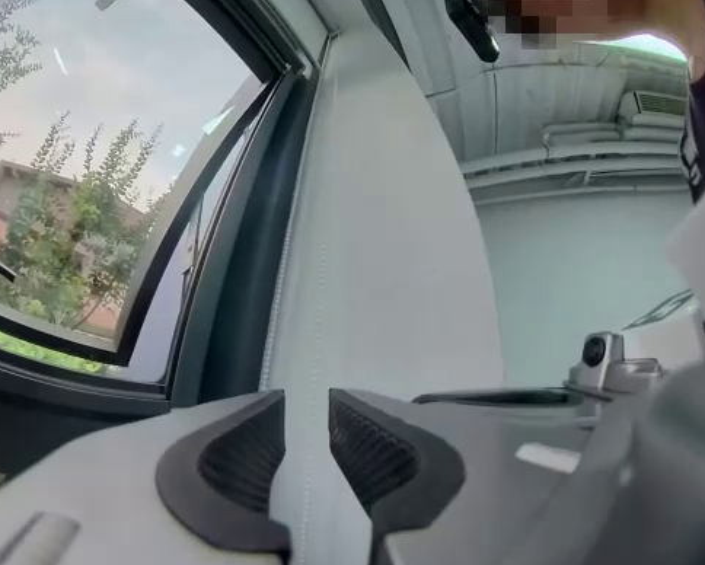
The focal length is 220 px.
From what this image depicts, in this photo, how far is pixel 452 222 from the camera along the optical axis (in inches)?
7.96

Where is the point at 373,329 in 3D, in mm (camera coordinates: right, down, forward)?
(19, 42, 194)

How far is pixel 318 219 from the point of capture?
0.275 metres

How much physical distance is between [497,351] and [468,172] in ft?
5.867

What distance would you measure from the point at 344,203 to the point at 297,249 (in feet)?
0.272

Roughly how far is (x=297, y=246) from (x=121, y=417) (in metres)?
0.268

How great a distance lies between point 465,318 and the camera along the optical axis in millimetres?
169

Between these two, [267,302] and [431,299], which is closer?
[431,299]

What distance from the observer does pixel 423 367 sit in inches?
6.58

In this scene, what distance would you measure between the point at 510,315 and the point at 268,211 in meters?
1.755

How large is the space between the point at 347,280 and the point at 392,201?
0.101m

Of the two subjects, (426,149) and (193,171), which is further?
(193,171)

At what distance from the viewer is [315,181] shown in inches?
12.16

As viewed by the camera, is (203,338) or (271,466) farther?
(203,338)

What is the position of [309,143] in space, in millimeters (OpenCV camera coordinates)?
(-72, -261, 366)

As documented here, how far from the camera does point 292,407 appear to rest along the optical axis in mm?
192

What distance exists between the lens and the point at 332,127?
35.3cm

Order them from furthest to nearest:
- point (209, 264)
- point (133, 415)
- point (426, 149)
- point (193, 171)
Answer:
point (193, 171) → point (426, 149) → point (209, 264) → point (133, 415)

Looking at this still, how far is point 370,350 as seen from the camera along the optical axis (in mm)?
188

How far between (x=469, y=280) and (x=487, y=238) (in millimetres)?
1879

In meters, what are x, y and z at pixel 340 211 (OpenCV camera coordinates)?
(-0.014, -0.087, 0.264)

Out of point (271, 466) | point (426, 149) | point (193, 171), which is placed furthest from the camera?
point (193, 171)

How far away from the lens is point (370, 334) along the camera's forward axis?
0.193m
